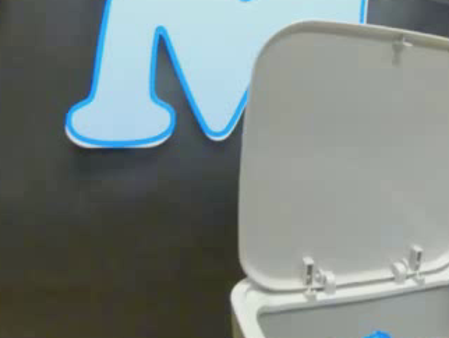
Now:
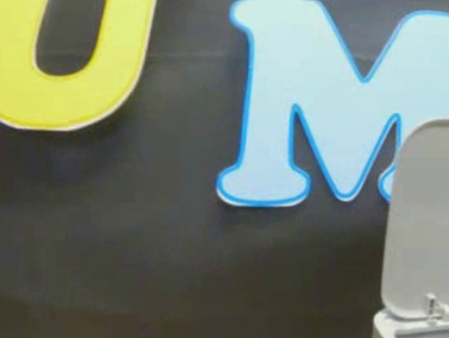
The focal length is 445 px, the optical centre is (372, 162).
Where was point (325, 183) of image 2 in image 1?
[193, 119]
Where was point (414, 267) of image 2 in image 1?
[284, 222]
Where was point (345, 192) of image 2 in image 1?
[217, 129]
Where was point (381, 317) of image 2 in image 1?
[241, 290]
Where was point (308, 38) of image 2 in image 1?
out of view
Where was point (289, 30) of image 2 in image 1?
out of view
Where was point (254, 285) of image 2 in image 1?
[118, 245]
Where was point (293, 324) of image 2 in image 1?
[173, 291]
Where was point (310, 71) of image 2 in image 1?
out of view
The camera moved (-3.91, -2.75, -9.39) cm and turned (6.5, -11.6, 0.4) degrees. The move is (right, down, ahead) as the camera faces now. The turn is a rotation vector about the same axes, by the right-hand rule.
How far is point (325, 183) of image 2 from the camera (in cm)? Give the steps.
Same point in image 1: (193, 119)
Lens distortion: too large to triangulate
Depth ~ 62.2 cm
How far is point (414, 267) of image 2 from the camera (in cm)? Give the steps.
Same point in image 1: (284, 222)
Lens distortion: too large to triangulate
Depth ~ 38.9 cm
